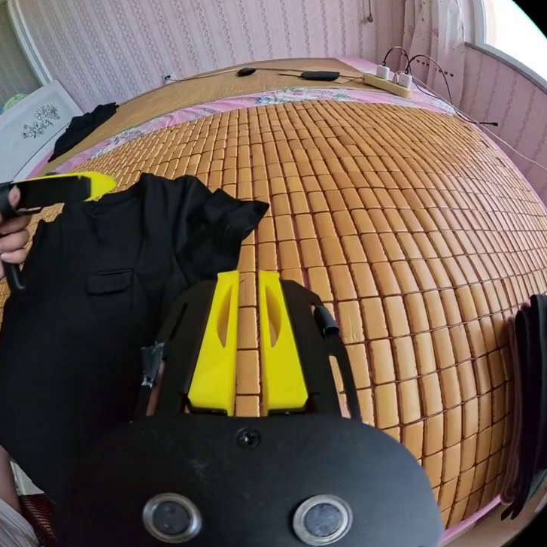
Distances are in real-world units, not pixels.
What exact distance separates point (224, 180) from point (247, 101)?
408 millimetres

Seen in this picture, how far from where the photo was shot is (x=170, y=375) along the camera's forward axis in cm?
6.0

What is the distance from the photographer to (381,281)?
0.649 feet

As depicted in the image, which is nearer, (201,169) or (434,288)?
(434,288)

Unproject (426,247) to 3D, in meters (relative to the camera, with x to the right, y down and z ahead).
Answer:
(0.183, -0.030, 0.213)

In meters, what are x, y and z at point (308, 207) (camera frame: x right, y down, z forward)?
(0.044, -0.082, 0.255)

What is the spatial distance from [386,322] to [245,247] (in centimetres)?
16.5

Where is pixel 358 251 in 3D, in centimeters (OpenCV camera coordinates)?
(9.2, -2.3, 21.7)

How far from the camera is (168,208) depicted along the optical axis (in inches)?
10.33

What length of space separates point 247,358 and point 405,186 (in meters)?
0.311

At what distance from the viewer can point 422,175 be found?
0.274 metres

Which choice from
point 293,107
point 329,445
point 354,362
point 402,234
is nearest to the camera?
point 329,445

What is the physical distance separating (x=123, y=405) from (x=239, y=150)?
41.2cm

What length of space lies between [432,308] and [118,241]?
16.11 inches

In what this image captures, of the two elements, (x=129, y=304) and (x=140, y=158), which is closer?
(x=129, y=304)

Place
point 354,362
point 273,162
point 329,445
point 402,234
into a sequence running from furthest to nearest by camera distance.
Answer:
point 273,162 > point 402,234 > point 354,362 > point 329,445

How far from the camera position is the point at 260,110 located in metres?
0.436

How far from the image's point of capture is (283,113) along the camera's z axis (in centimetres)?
41.1

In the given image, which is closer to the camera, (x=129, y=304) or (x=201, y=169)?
(x=129, y=304)

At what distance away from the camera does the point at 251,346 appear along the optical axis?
0.179 metres

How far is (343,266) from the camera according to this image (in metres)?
0.209

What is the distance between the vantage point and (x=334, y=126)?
0.361m

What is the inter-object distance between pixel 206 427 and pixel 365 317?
17.1cm
